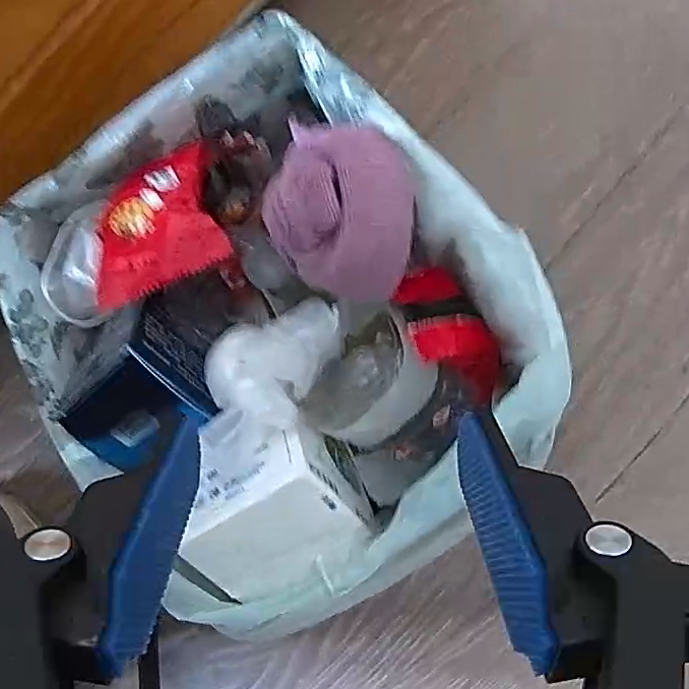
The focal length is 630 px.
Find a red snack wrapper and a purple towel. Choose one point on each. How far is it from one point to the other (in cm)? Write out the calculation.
Red snack wrapper: pixel (158, 238), depth ~ 28.4 cm
Purple towel: pixel (337, 210), depth ~ 25.2 cm
Gap across the image ~ 8.4 cm
Depth gap = 28.4 - 25.2 = 3.2 cm
Straight-line distance = sqrt(gap across the image**2 + depth gap**2) = sqrt(8.4**2 + 3.2**2) = 9.0 cm
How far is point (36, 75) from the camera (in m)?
0.402
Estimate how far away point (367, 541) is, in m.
0.246
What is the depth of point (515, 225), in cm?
45.3
